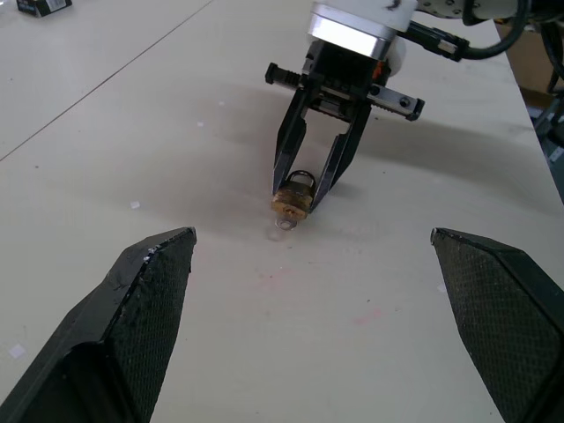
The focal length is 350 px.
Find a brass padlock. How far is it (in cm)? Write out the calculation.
Location: (293, 200)
Opposite edges: (275, 193), (310, 205)
Apparent span = √((310 − 275)² + (205 − 193)²) = 37 px
Real span ≈ 2.3 cm
Distance = focal length × real span ÷ apparent span = 350 × 2.3 ÷ 37 = 21.8 cm
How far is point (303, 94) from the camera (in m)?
0.211
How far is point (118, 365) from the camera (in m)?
0.059
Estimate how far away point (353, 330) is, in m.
0.168
